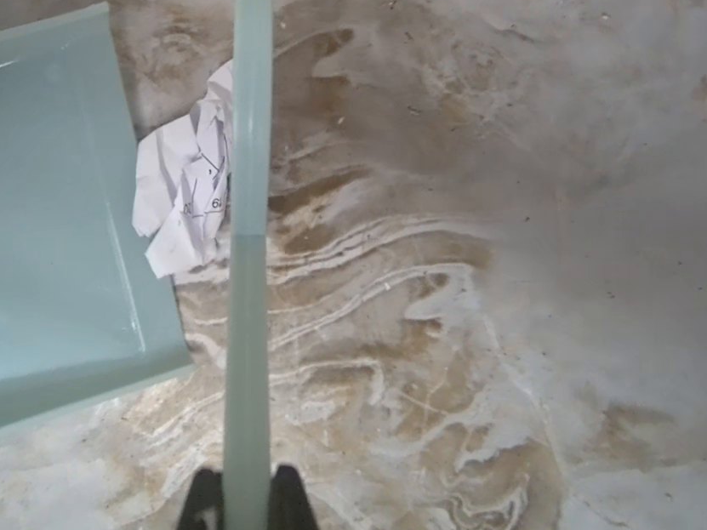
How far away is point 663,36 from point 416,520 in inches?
7.69

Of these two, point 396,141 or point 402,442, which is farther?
point 402,442

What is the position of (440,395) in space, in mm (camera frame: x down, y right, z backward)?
(45, 30, -241)

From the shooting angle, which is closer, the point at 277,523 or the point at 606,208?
the point at 277,523

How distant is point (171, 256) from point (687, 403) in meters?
0.203

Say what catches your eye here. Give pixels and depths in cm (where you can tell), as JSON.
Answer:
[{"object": "white scrap", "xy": [184, 188], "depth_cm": 21.0}, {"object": "brush", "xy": [253, 65]}]

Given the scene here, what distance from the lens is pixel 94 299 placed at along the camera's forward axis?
0.212 meters

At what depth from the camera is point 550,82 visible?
22.5 cm

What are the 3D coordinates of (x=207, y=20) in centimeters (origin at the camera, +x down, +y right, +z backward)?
(-8.7, -5.5, -20.2)

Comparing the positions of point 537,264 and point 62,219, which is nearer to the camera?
point 62,219

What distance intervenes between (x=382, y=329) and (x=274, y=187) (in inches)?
2.60

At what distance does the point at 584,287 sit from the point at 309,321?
105mm

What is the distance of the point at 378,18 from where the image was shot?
211 mm

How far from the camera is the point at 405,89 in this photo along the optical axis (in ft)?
0.714

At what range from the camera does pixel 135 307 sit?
217 millimetres

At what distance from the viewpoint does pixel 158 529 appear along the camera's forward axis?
0.235 meters

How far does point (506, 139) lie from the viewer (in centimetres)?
22.7

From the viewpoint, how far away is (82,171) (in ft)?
0.662
